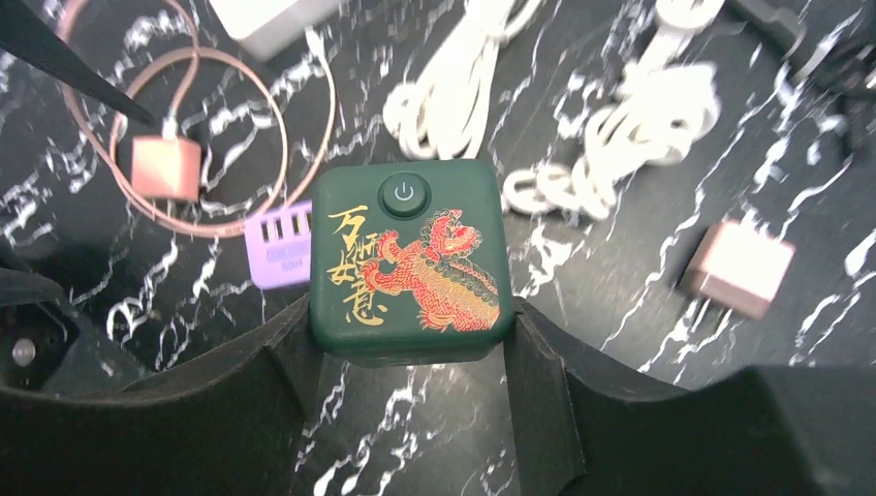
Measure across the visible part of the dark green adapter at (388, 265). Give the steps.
Actual size ≈ 5.5 cm
Opposite edges: (310, 271), (506, 257)
Size in the image = √((506 - 310)² + (271 - 257)²) = 196 px
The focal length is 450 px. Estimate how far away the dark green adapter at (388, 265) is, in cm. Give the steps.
Distance from the camera = focal length × actual size / size in the image = 450 × 5.5 / 196 = 12.6 cm
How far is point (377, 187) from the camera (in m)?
0.132
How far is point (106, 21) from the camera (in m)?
0.359
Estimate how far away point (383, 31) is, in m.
0.317
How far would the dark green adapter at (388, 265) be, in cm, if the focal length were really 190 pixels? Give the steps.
Distance from the camera = focal length × actual size / size in the image = 190 × 5.5 / 196 = 5.3 cm
